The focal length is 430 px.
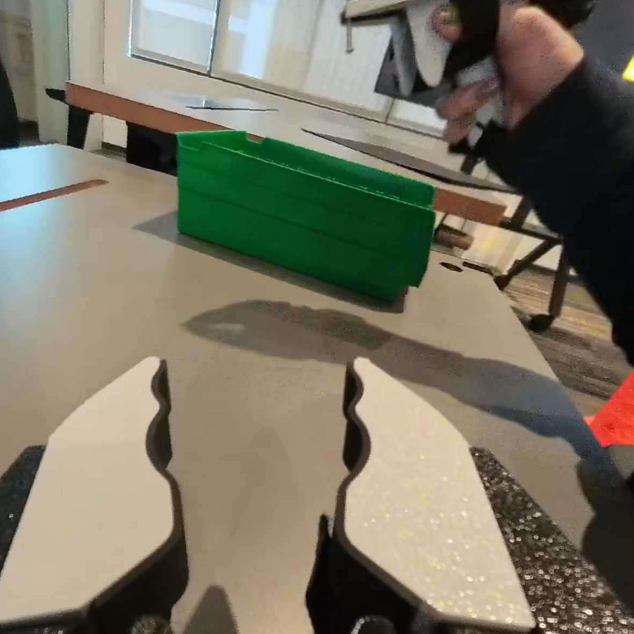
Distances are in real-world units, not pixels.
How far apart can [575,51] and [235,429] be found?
31.6cm

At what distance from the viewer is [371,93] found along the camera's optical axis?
3.910m

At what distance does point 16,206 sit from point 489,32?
1.504 feet

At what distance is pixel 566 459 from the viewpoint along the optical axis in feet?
1.059

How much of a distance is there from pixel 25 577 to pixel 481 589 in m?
0.069

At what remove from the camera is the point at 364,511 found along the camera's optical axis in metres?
0.074

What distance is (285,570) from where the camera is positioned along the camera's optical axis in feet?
0.563

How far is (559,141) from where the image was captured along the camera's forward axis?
33.3 centimetres

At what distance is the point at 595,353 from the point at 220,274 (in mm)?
2791

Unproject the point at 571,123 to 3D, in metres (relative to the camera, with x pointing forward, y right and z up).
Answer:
(0.327, 0.154, 0.114)

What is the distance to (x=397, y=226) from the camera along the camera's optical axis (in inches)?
18.35

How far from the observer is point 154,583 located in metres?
0.060

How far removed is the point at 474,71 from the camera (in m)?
0.348

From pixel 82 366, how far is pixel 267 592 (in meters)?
0.178

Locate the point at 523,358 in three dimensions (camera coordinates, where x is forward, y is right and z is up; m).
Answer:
(0.471, 0.201, -0.051)

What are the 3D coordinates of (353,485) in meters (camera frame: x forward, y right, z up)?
(0.080, 0.006, -0.033)

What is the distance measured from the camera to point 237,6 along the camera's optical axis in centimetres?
381.0
